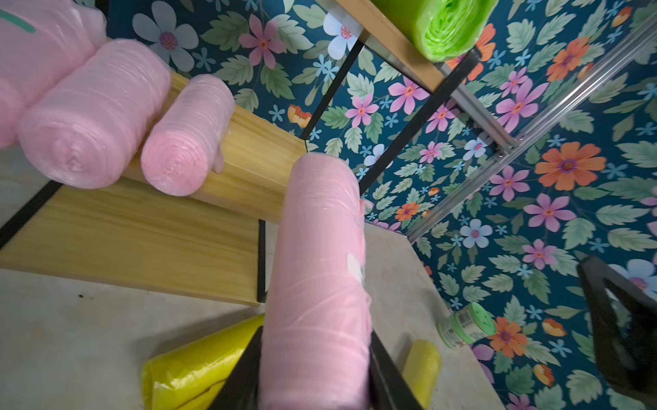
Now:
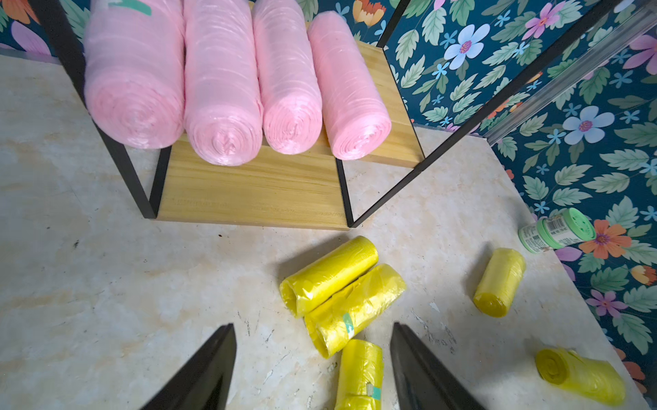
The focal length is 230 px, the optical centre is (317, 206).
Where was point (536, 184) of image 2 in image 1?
[449, 280]
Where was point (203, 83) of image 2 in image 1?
[62, 95]
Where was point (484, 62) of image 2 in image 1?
[395, 173]
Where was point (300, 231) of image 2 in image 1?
[196, 301]
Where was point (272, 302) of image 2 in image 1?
[125, 396]
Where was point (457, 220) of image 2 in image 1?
[378, 307]
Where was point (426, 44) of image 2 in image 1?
[348, 150]
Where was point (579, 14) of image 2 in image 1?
[454, 153]
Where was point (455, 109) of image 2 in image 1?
[378, 207]
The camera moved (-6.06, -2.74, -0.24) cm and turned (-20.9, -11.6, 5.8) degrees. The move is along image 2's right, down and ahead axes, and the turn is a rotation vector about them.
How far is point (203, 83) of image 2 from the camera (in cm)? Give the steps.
Match in image 1: (62, 95)
Lens distortion: small, but non-square pixels can throw off triangulation
Estimated depth ≈ 13.2 cm
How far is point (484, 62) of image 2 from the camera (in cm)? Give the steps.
Match in image 1: (395, 173)
Lens distortion: small, but non-square pixels can throw off triangulation
Estimated depth ≈ 54.2 cm
